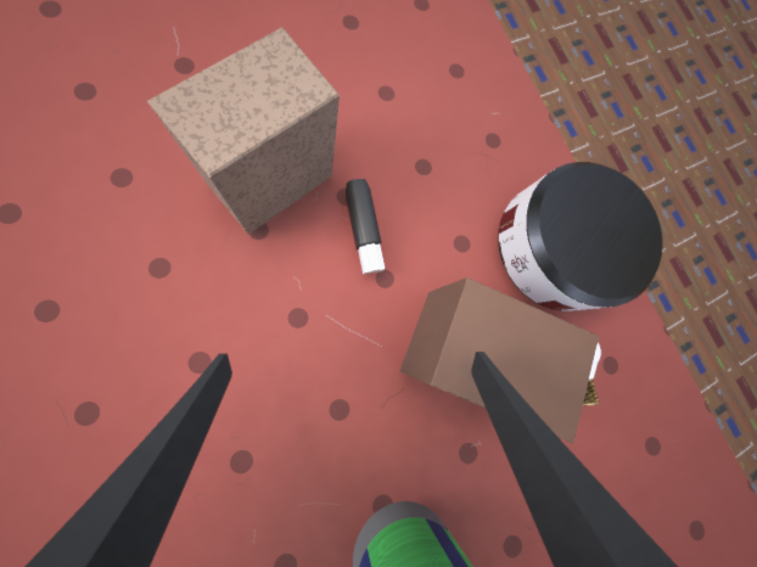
Fingertips to the box near 256,127, what's the distance (centimeters)? The fingertips are 9.6 cm from the box near 256,127.
Fingertips to the plug, what's the distance (centimeters)? The fingertips are 8.2 cm from the plug.
Fingertips to the can, what's the distance (centimeters)? The fingertips are 14.2 cm from the can.
Fingertips to the block near 512,343, what's the distance (centimeters)? The fingertips are 7.2 cm from the block near 512,343.
Fingertips to point 300,298, what's the distance (centimeters)? The fingertips are 6.7 cm from point 300,298.
Fingertips to point 152,29, what's the distance (centimeters)? The fingertips are 23.0 cm from point 152,29.
